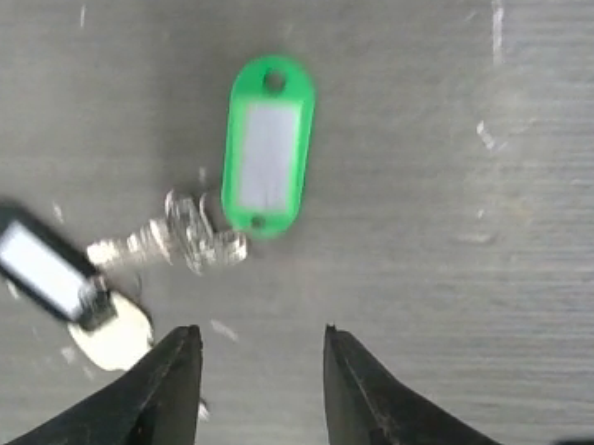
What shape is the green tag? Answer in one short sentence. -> It is a long rectangle with rounded ends.
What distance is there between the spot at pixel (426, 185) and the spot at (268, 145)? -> Roughly 45 millimeters in a straight line.
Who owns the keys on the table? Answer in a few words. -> Can't tell from the photo.
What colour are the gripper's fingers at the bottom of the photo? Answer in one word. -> Black
